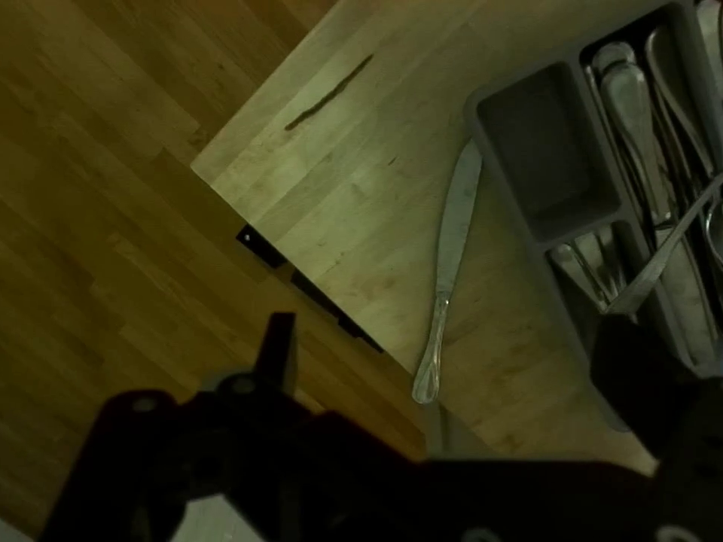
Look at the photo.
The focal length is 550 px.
> Estimate the distance between the camera and the point at column 442, row 397. (in inches) Format: JSON
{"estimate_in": 20.3}
> Of the two, the point at column 555, row 60 and the point at column 56, row 114, which is closest to the camera? Format: JSON
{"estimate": "point at column 555, row 60"}
> Camera distance of the point at column 154, row 95 (inches)? Format: JSON
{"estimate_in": 51.4}
